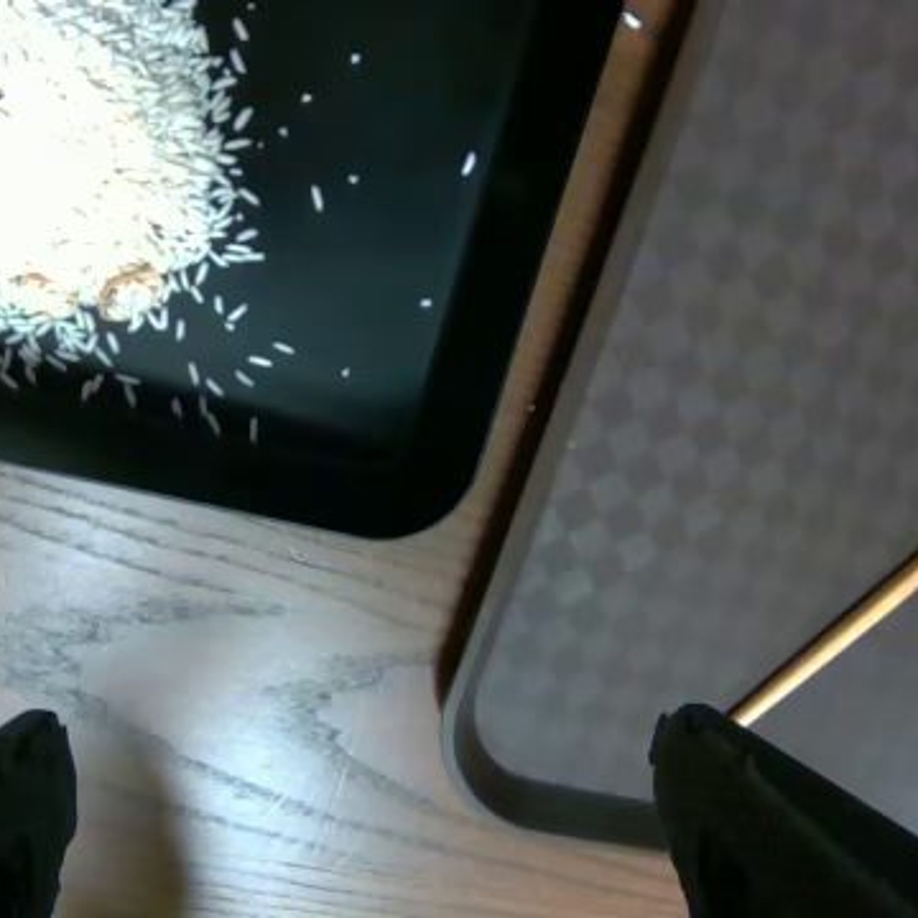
Operator: Q: in the gripper frame, how should the end effector translate to align with the black tray at (473, 75)? (Unit: cm) Format: JSON Count right and up as positive.
Robot: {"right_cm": 3.2, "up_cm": 6.7}
Operator: distance from camera to the black tray at (473, 75)? (Unit: cm) Format: JSON
Robot: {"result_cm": 23.1}
